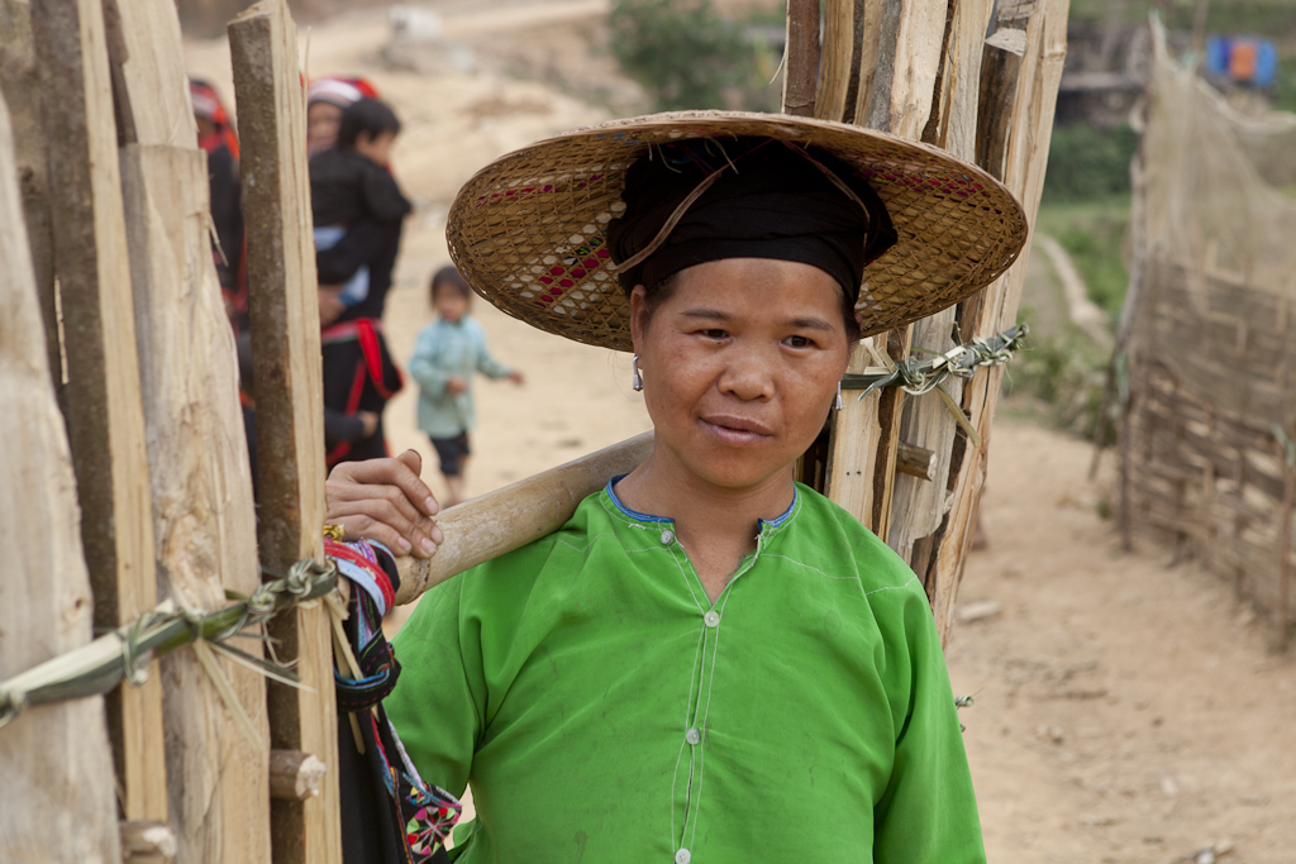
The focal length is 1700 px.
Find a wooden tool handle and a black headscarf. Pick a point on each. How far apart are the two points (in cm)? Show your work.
Wooden tool handle: pixel (517, 515), depth ≈ 127.6 cm
Black headscarf: pixel (748, 210), depth ≈ 123.2 cm
Difference across the image ≈ 28.1 cm
Depth difference = 127.6 − 123.2 = 4.4 cm
Distance = √(difference across the image² + depth difference²) = √(28.1² + 4.4²) = 28.4 cm
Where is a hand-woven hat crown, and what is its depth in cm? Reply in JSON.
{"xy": [582, 190], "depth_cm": 132.7}
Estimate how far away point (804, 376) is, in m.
1.242
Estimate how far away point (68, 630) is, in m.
0.943
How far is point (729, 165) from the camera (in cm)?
124.1
